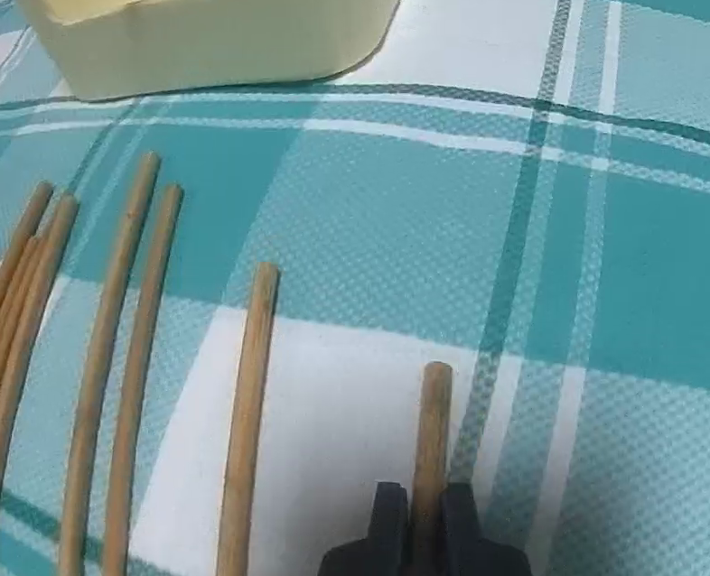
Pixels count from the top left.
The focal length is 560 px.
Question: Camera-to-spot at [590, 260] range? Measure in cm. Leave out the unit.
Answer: 14.3

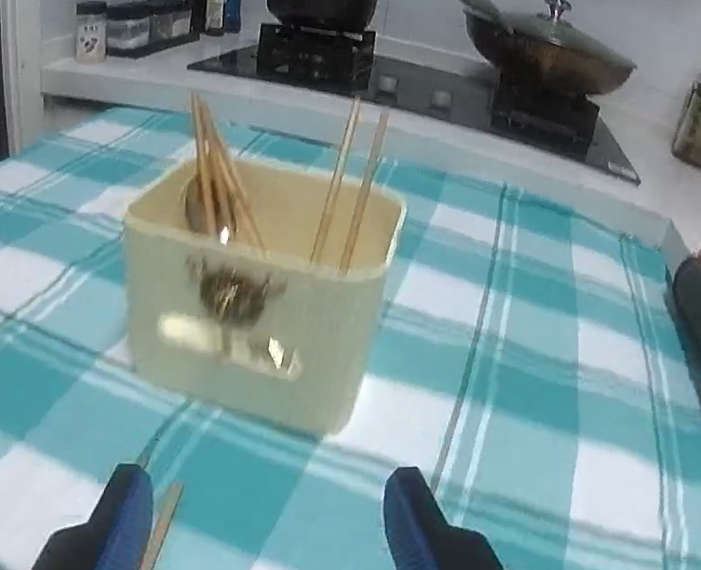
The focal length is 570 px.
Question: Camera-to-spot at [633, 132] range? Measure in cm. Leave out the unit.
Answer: 112.3

